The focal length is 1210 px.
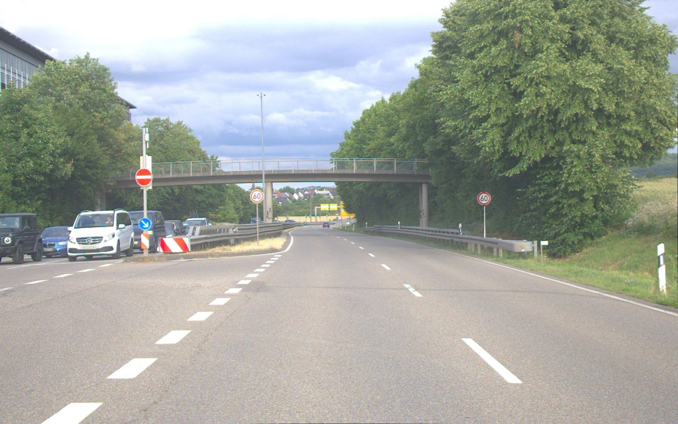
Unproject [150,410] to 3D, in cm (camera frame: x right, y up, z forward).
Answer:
(-146, -158, 952)

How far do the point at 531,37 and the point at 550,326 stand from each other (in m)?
29.4

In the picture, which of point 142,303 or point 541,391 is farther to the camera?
point 142,303

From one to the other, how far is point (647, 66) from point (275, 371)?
34.9 m

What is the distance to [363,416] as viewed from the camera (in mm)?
9273

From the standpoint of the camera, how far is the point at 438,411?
31.4 feet

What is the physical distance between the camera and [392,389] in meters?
10.7

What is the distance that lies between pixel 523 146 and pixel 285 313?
93.1ft

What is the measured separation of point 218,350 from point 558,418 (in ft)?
17.8

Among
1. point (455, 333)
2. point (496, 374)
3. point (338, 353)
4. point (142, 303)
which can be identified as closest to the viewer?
point (496, 374)

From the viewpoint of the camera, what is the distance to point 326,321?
17.3m

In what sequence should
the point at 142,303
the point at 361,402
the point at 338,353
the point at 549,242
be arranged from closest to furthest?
the point at 361,402, the point at 338,353, the point at 142,303, the point at 549,242

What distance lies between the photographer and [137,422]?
8923 millimetres

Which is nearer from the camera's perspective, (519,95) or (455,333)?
(455,333)

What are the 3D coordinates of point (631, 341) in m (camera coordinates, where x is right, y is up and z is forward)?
(3.62, -1.63, 14.85)

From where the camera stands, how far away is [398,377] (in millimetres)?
11524

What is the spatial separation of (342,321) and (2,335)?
476cm

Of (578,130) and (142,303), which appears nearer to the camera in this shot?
(142,303)

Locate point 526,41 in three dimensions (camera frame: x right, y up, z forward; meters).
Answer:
(7.03, 6.13, 44.91)

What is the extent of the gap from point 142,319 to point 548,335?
603 centimetres

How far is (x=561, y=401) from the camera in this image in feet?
33.3

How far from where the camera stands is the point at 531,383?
11224mm

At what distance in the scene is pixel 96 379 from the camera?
36.9 ft
